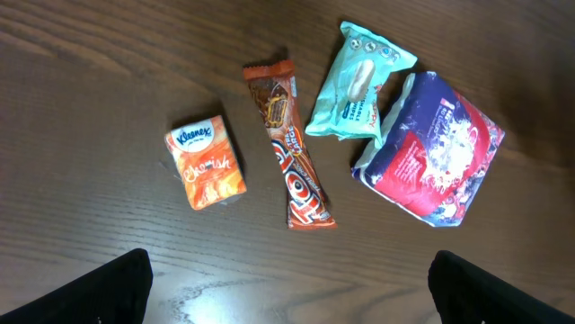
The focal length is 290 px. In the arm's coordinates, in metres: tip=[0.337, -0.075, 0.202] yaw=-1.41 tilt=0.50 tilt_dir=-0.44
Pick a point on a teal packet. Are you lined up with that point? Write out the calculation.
Teal packet: pixel (370, 58)
Going straight down, the gripper lands at: (231, 191)
Error right in the image ≈ 0.132 m
Error up in the image ≈ 0.127 m
Image right, in the arm's axes = (cos(yaw), sin(yaw)) = (cos(-1.41), sin(-1.41)) = (0.160, -0.987)
Image up, in the arm's axes = (-sin(yaw), cos(yaw)) = (0.987, 0.160)
Move = error right × image right + error up × image up = 0.132 × (0.160, -0.987) + 0.127 × (0.987, 0.160) = (0.146, -0.110) m
Target = tip + move = (0.337, -0.075) + (0.146, -0.110) = (0.483, -0.185) m
Distance to move = √(0.146² + (-0.110)²) = 0.183 m
Lined up (within 0.02 m)? 0.183 ≥ 0.02, so no
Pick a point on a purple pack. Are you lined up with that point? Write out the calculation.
Purple pack: pixel (426, 170)
Going straight down, the gripper lands at: (231, 191)
Error right in the image ≈ 0.186 m
Error up in the image ≈ 0.017 m
Image right, in the arm's axes = (cos(yaw), sin(yaw)) = (cos(-1.41), sin(-1.41)) = (0.160, -0.987)
Image up, in the arm's axes = (-sin(yaw), cos(yaw)) = (0.987, 0.160)
Move = error right × image right + error up × image up = 0.186 × (0.160, -0.987) + 0.017 × (0.987, 0.160) = (0.047, -0.181) m
Target = tip + move = (0.337, -0.075) + (0.047, -0.181) = (0.384, -0.256) m
Distance to move = √(0.047² + (-0.181)²) = 0.187 m
Lined up (within 0.02 m)? 0.187 ≥ 0.02, so no
